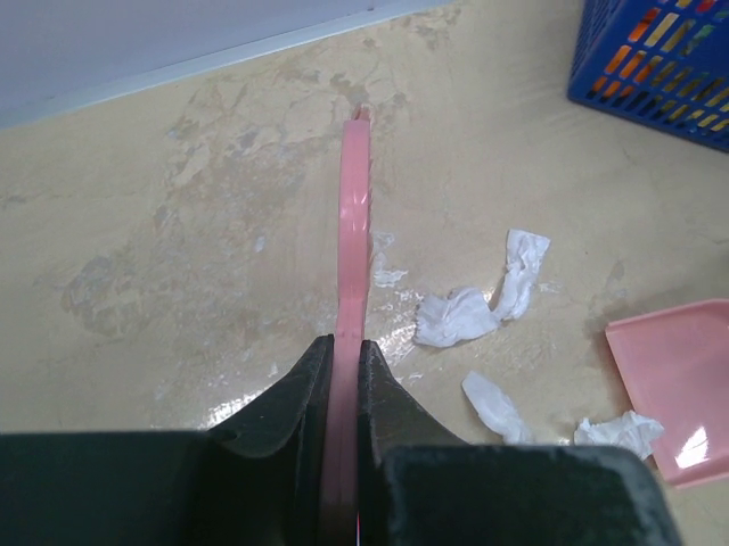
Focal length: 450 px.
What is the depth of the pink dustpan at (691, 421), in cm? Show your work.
True size ≈ 15.3 cm
Opposite edges: (666, 311), (705, 481)
Size in pixels = √((705 − 666)² + (481 − 311)²) = 174 px
Depth = focal length × true size / size in pixels = 450 × 15.3 / 174 = 39.6 cm
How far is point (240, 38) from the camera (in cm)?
48.9
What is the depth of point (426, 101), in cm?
48.5
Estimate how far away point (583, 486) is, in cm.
3.2
